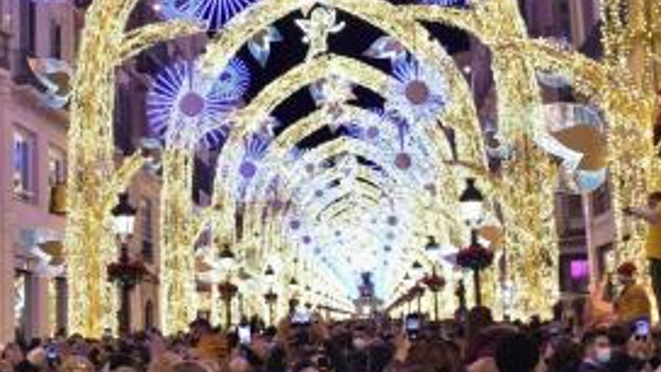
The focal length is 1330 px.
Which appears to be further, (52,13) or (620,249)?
(52,13)

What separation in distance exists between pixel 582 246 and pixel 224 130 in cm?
1628

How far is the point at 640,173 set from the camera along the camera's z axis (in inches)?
632

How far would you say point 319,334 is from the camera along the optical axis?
2525 cm

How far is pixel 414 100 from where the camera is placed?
42.7 meters

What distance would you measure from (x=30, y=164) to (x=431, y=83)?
1293cm

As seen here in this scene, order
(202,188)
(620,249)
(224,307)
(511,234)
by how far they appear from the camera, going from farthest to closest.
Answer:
(202,188)
(224,307)
(511,234)
(620,249)

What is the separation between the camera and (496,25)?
88.1 ft

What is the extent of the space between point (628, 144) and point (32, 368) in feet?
25.0

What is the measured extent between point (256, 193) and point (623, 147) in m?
46.8

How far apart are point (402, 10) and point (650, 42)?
20.6 metres

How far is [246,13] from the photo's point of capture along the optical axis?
39267 millimetres

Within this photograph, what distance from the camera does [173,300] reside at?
40.1m

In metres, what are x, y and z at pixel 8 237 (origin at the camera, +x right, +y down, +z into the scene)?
(-9.09, 1.44, 37.33)

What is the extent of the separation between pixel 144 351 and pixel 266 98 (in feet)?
95.2

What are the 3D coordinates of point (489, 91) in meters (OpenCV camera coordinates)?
(8.39, -5.03, 70.97)

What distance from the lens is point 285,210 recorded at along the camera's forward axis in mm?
78945

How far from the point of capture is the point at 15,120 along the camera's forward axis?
125 feet

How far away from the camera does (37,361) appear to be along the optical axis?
16.2 m

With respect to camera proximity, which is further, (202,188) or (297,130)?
(202,188)

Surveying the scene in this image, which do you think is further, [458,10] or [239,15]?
[239,15]

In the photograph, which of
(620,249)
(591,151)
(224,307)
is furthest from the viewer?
(224,307)

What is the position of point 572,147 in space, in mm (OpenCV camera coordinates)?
(3899, -635, 21806)
